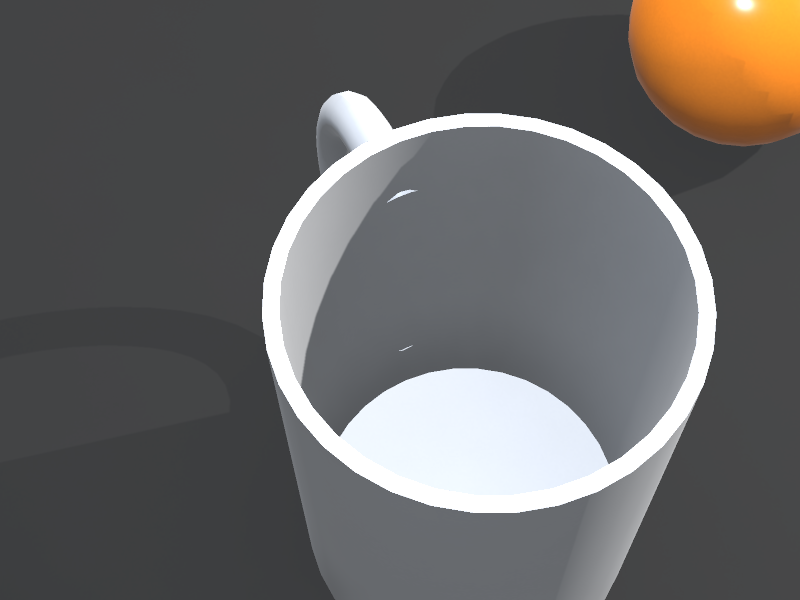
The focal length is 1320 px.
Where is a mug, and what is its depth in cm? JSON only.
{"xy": [480, 354], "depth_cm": 32.9}
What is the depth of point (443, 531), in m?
0.220
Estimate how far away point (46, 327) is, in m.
0.348
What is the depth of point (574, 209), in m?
0.259
